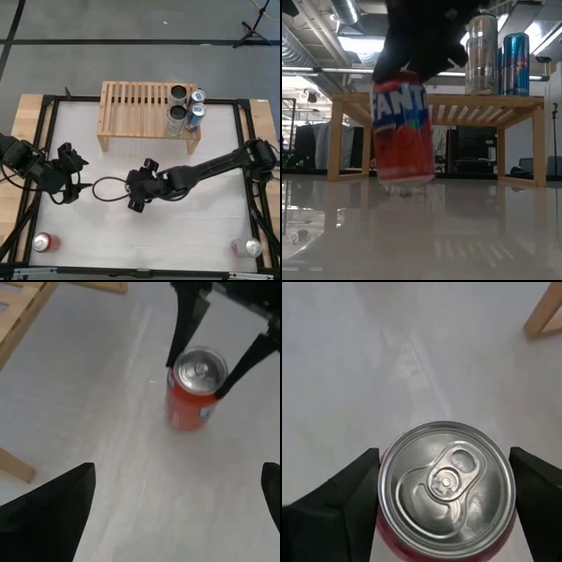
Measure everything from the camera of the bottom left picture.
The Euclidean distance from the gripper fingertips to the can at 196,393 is 17.2 cm.
